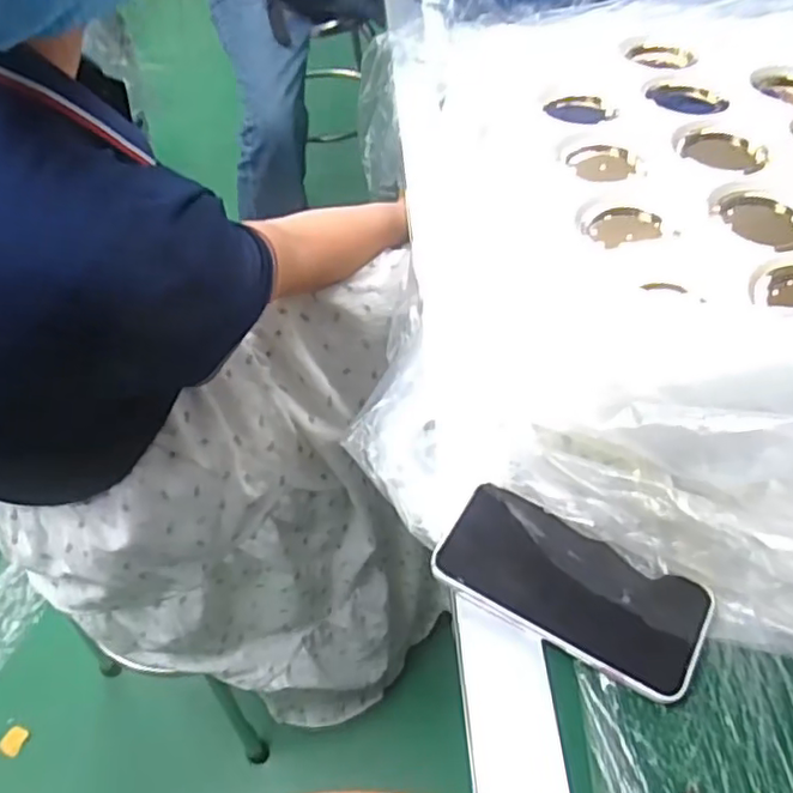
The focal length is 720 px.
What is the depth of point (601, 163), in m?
0.582
